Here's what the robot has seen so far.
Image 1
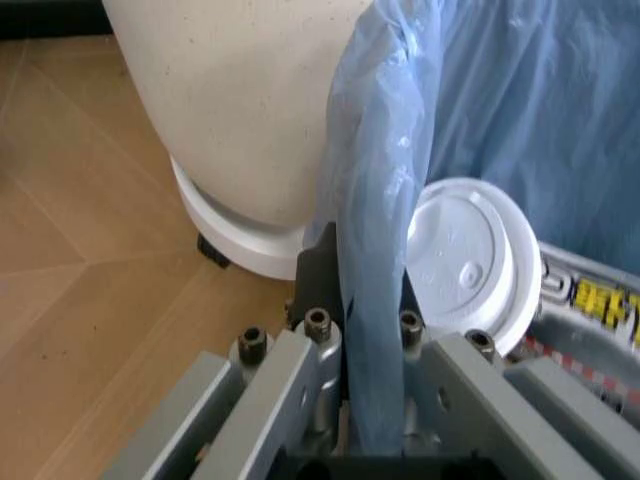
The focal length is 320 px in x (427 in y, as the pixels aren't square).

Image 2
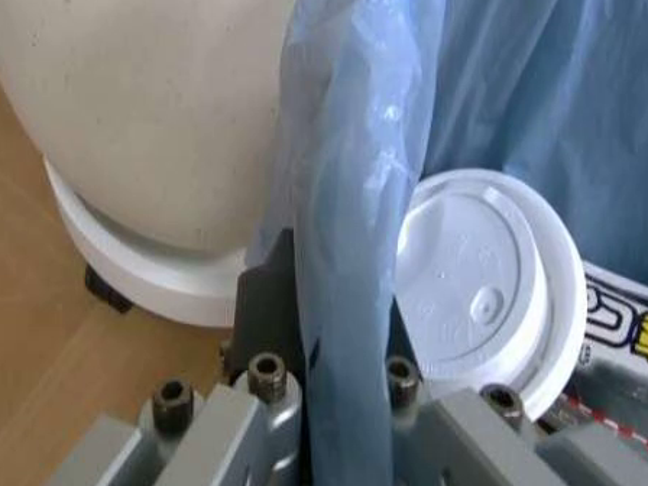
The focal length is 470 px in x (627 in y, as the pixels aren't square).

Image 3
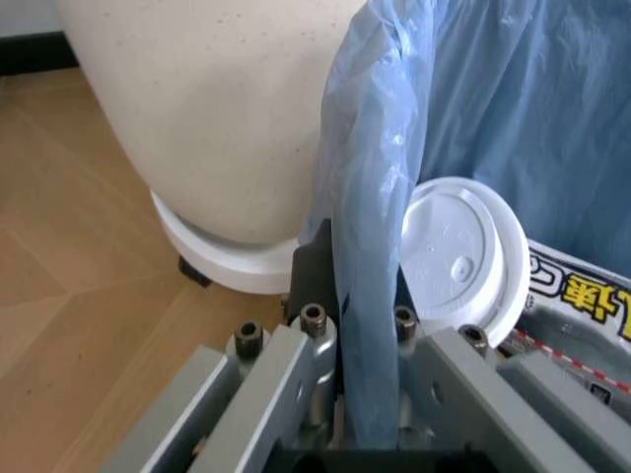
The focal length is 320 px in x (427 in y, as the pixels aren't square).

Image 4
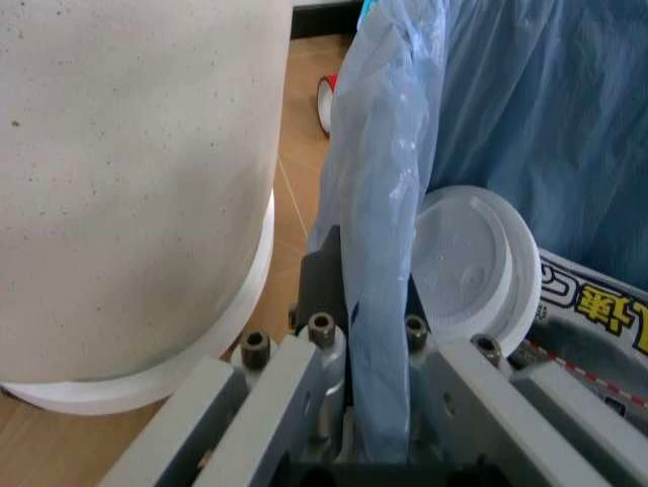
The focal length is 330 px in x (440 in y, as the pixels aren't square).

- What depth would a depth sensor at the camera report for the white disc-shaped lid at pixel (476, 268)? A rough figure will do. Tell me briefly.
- It's about 17cm away.
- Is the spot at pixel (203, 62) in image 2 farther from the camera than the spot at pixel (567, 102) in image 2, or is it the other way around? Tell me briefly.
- That would be the spot at pixel (203, 62) in image 2.
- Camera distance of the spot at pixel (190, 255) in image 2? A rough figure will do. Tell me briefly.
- The spot at pixel (190, 255) in image 2 sits about 42cm away.
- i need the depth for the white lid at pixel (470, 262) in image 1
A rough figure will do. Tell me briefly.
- 16cm from the camera.
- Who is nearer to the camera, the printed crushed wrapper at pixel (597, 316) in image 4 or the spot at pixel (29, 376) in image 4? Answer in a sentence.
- The printed crushed wrapper at pixel (597, 316) in image 4 is nearer the lens.
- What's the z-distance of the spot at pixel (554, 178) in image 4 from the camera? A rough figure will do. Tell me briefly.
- That's 18cm.
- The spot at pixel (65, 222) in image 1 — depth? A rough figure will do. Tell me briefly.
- Its depth is about 55cm.
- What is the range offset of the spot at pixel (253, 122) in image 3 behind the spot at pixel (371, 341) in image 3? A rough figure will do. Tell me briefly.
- The spot at pixel (253, 122) in image 3 sits 15cm further back.
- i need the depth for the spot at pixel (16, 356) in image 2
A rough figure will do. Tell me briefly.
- I'd say 47cm.
